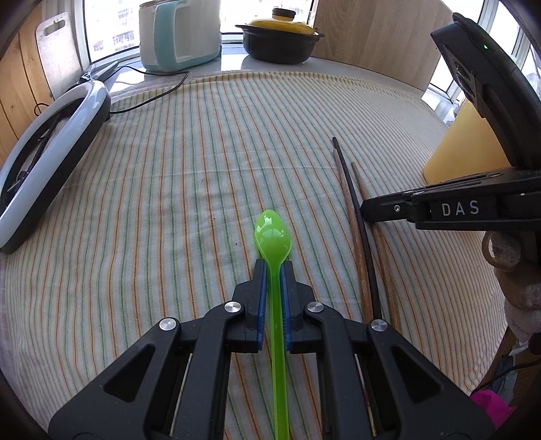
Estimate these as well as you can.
How far away does pixel x=238, y=316 sit from the point where this was shot? Answer: From the lens, pixel x=238, y=316 is about 7.3 cm away.
The striped cloth seen at x=190, y=162 is how far from the camera? Answer: The striped cloth seen at x=190, y=162 lies at roughly 16.2 cm from the camera.
Which lies at the greater depth: pixel x=395, y=187 or the green plastic spoon seen at x=272, y=233? Answer: Between pixel x=395, y=187 and the green plastic spoon seen at x=272, y=233, the object deeper in the scene is pixel x=395, y=187.
I'm trying to figure out if pixel x=266, y=191 or pixel x=235, y=68 is closer to the camera. Which? Answer: Comparing how far pixel x=266, y=191 and pixel x=235, y=68 are from the camera, the nearer is pixel x=266, y=191.
